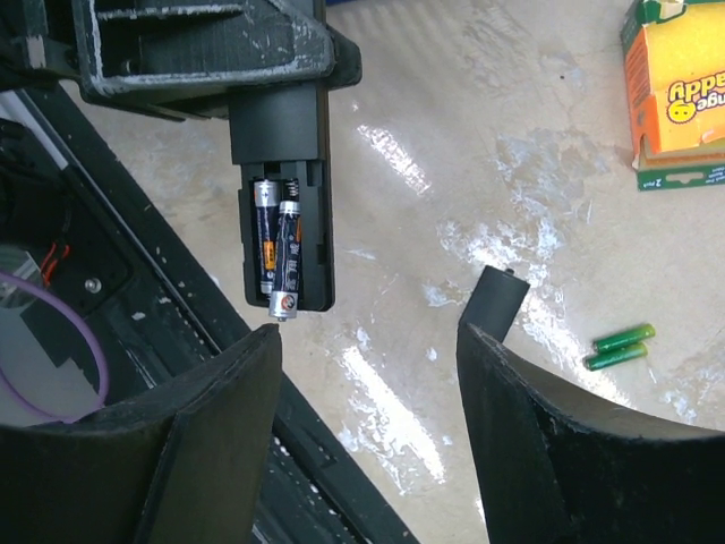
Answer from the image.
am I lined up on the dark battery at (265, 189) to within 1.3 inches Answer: no
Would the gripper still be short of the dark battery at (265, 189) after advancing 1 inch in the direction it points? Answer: yes
